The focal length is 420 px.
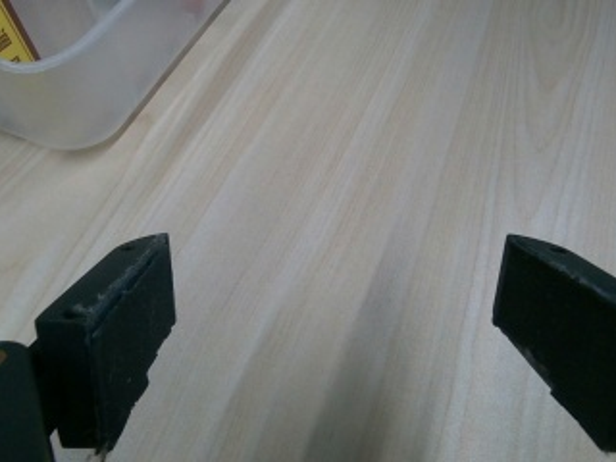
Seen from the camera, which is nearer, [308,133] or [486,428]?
[486,428]

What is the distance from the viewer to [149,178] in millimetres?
171

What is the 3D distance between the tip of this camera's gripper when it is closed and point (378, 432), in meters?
0.059

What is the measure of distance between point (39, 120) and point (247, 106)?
0.085 meters

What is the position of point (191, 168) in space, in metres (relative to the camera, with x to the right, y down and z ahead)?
(-0.049, -0.026, 0.175)

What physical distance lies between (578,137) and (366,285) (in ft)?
0.419

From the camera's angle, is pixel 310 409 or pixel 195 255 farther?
pixel 195 255

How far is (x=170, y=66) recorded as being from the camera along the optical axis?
0.667 ft

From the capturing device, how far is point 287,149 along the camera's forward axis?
0.599 ft

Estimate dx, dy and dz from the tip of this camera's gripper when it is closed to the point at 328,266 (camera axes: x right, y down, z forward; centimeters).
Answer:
(0.0, 0.6, 4.3)

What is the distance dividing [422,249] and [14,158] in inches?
6.77

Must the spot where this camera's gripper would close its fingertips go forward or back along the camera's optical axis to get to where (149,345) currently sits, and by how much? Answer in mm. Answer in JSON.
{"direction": "back", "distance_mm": 35}

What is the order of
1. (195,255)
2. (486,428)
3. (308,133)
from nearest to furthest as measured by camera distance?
1. (486,428)
2. (195,255)
3. (308,133)

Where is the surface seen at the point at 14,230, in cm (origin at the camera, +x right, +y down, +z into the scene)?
(-11.2, 0.0, 15.6)

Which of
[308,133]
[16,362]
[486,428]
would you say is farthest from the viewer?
[308,133]

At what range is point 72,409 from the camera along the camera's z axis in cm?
6.3

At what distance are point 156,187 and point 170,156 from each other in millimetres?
16

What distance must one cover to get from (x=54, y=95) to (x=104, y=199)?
0.044 meters

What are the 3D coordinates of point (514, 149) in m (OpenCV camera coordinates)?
(0.093, -0.037, 0.189)

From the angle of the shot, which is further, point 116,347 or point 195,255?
point 195,255

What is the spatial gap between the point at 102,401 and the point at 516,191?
171mm

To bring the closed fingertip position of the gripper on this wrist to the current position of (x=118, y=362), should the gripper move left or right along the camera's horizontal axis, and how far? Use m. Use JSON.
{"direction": "left", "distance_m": 0.038}

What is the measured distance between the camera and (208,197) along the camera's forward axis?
0.552ft

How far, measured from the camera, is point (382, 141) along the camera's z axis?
0.187m

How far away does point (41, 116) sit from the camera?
14.3 cm

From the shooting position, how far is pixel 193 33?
201 mm

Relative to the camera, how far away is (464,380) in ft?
0.457
